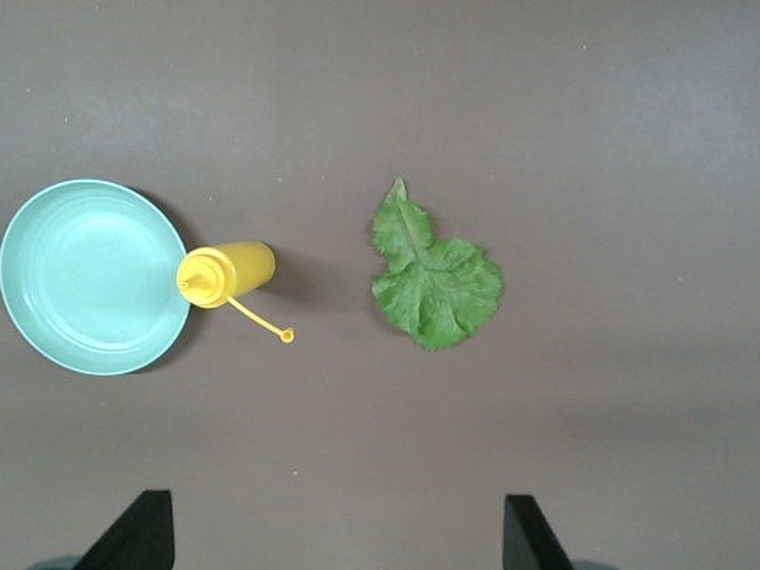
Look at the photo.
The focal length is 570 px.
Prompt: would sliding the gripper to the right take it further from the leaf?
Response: no

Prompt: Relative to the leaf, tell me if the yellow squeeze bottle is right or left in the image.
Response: left

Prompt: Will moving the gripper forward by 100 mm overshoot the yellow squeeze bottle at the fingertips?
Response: no

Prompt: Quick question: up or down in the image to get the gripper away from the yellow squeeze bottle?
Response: down

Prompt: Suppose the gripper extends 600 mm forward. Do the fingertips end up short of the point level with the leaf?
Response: no

